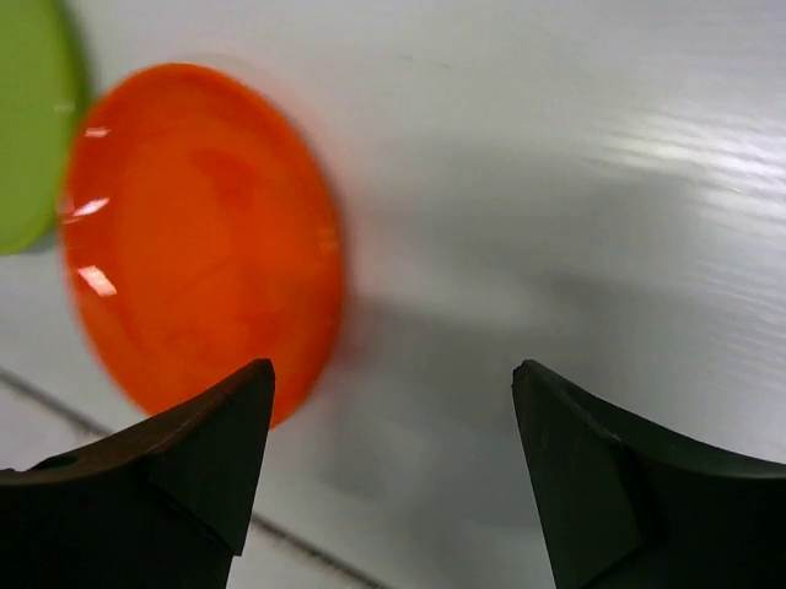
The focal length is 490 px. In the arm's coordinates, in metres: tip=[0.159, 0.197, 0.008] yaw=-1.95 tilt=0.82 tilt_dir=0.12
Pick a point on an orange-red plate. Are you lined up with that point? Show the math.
Orange-red plate: pixel (200, 226)
Going straight down, the gripper lands at: (421, 353)
Offset right in the image: about -0.096 m
Offset up in the image: about 0.045 m
Image right, in the arm's axes = (cos(yaw), sin(yaw)) = (cos(-1.95), sin(-1.95)) = (-0.370, -0.929)
Image up, in the arm's axes = (-sin(yaw), cos(yaw)) = (0.929, -0.370)
Move = offset right * image right + offset up * image up = -0.096 * (-0.370, -0.929) + 0.045 * (0.929, -0.370) = (0.077, 0.073) m
Goal = tip + move = (0.159, 0.197) + (0.077, 0.073) = (0.236, 0.270) m
Length of the move = sqrt(0.077^2 + 0.073^2) = 0.106 m
Lined up (within 0.02 m)? 0.106 >= 0.02, so no
